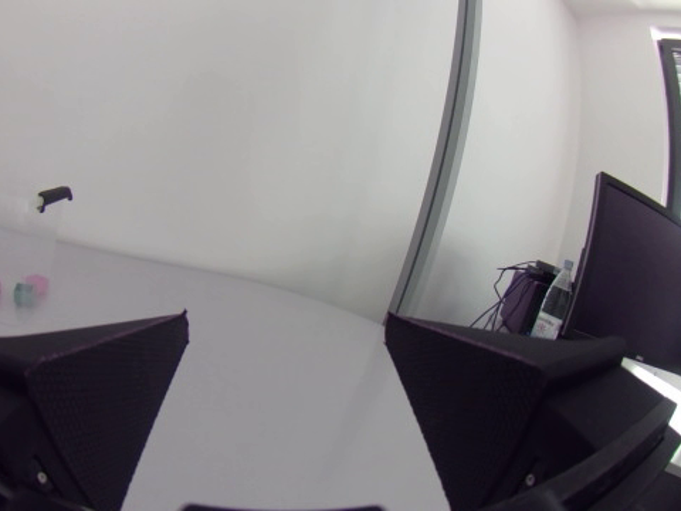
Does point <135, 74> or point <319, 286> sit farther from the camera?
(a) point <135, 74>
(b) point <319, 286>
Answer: (b) point <319, 286>
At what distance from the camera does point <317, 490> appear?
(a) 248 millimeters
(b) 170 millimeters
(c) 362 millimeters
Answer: (a) 248 millimeters
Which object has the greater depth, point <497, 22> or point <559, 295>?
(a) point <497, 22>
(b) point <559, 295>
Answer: (a) point <497, 22>
